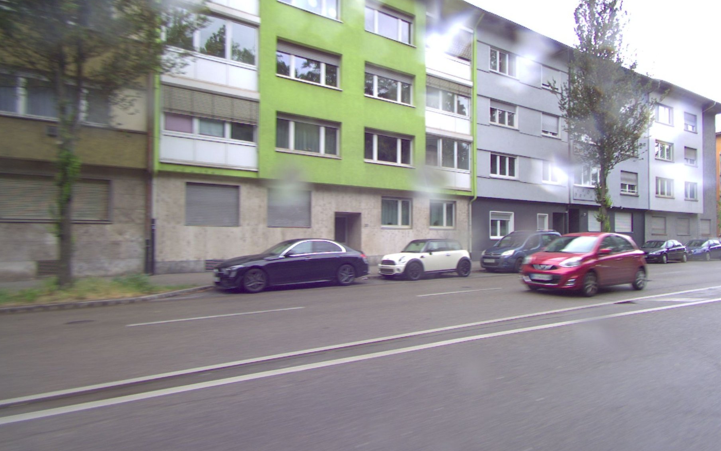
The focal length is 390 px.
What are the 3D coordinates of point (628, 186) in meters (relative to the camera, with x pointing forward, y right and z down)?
(30.24, 20.91, -2.93)

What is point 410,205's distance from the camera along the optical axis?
19380mm

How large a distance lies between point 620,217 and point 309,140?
26.0 metres

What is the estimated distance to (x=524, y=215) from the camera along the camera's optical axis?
2389 cm

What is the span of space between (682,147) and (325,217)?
115 feet

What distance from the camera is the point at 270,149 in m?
15.2

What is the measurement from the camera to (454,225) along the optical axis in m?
21.0

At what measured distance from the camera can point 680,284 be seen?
11267 mm

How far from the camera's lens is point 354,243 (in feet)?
59.4

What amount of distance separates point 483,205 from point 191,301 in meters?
17.1

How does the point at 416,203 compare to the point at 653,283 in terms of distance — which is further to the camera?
the point at 416,203

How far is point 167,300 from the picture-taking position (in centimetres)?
984

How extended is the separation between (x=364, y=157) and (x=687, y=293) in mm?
12575

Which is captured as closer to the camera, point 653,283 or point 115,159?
point 653,283

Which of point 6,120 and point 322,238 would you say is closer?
point 6,120

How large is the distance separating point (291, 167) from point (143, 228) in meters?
5.64

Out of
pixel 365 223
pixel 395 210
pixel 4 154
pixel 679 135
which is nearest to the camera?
pixel 4 154

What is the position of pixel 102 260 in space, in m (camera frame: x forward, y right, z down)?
(12.74, -8.32, 1.09)

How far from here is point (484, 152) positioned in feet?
72.2

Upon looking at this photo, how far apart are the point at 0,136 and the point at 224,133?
618 cm

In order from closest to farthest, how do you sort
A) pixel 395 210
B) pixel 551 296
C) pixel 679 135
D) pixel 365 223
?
pixel 551 296
pixel 365 223
pixel 395 210
pixel 679 135

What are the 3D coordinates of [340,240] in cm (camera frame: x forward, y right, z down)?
(1850, -94, 67)

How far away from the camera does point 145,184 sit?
1324 centimetres
